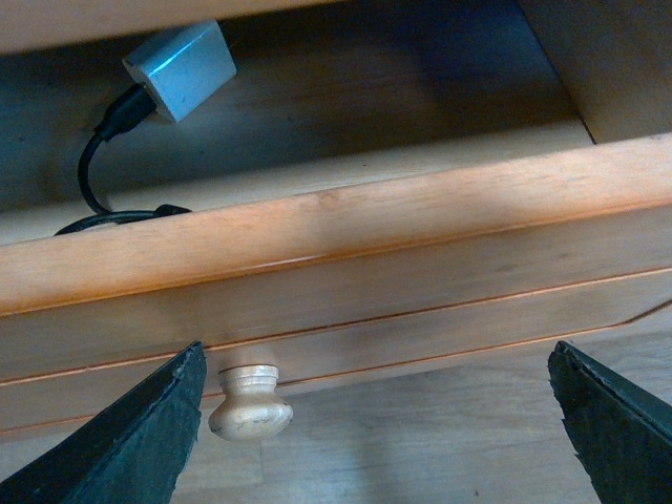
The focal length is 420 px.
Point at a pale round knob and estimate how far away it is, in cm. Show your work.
Location: (250, 401)
Edges: (250, 365), (250, 439)
Apparent size = 439 - 365 = 74 px
Physical size ~ 2.1 cm
Distance = focal length * physical size / apparent size = 420 * 2.1 / 74 = 11.9 cm
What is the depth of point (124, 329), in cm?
8.7
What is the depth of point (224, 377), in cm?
12.1
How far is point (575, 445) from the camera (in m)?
0.090
